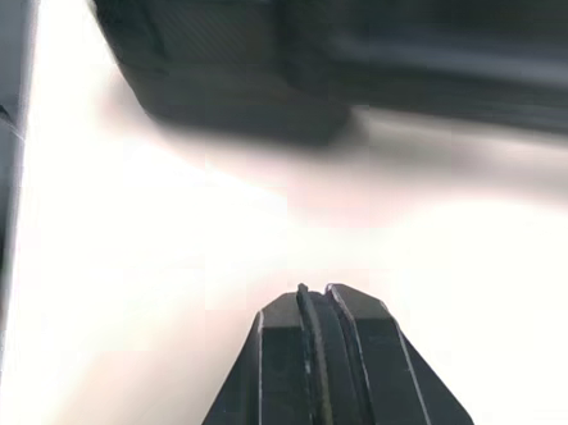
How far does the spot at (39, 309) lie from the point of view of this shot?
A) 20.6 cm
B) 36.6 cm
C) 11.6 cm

C

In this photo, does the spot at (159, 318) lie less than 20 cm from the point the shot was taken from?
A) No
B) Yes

B

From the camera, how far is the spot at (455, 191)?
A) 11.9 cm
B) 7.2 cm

A

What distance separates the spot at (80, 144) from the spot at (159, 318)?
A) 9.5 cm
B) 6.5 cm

B

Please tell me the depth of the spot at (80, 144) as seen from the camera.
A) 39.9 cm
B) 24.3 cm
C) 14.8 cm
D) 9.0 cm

C

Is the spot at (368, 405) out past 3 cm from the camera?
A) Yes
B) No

A

